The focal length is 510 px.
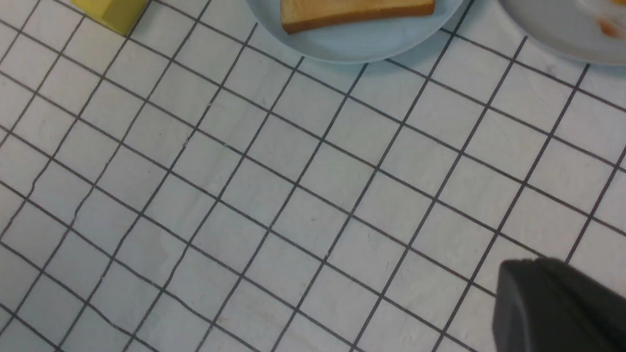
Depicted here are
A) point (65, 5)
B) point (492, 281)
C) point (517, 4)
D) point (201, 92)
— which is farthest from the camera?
point (65, 5)

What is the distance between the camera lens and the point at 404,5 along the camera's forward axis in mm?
381

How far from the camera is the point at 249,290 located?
1.259 feet

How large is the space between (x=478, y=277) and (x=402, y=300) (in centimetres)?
5.6

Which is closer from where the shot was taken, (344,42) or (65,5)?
(344,42)

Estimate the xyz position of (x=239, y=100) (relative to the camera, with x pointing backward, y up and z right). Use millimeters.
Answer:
(-415, 61, -59)

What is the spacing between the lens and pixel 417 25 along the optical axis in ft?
1.29

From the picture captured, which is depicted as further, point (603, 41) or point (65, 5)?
point (65, 5)

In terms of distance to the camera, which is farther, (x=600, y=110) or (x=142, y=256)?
(x=142, y=256)

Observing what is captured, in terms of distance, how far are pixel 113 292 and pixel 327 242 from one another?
171 mm

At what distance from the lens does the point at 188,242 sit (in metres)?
0.40

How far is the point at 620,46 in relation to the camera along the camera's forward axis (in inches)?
14.19

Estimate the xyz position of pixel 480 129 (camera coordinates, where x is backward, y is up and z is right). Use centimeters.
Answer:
(-37.4, 3.5, 12.4)

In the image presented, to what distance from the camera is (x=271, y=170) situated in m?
0.40

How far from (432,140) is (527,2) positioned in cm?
12.5

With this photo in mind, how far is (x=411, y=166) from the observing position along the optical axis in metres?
0.38

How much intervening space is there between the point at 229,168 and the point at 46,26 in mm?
221

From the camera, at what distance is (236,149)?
16.05 inches

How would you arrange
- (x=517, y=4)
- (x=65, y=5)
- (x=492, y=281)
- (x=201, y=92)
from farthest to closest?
(x=65, y=5) > (x=201, y=92) > (x=517, y=4) > (x=492, y=281)

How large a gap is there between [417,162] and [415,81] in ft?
0.21

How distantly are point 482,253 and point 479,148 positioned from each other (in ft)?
0.25

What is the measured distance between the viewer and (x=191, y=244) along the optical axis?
39.8 centimetres

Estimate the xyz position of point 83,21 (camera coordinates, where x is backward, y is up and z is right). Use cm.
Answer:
(-45.8, 13.6, -20.1)
